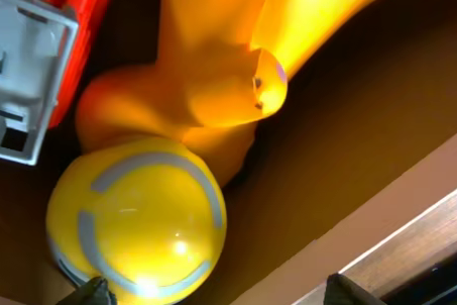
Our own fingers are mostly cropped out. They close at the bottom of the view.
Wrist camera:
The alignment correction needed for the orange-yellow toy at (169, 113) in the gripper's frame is 1.5 cm left and 4.4 cm up.
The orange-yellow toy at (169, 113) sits 5.6 cm from the gripper's fingertips.
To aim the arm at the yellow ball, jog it 2.3 cm left and 2.0 cm up.
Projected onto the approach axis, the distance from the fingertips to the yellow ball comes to 1.0 cm.
